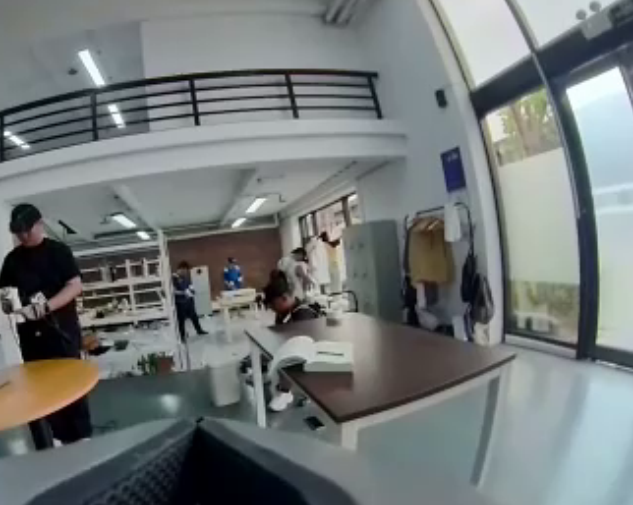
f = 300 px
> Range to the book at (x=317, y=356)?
~1.163 m
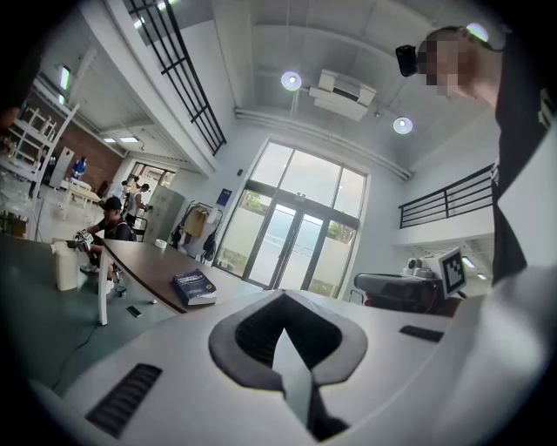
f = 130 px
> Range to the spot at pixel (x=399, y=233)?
~3.119 m
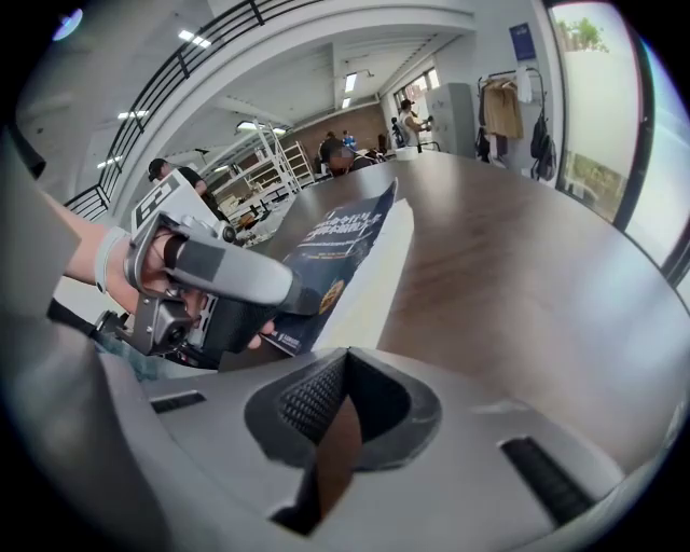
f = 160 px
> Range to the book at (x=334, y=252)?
~0.227 m
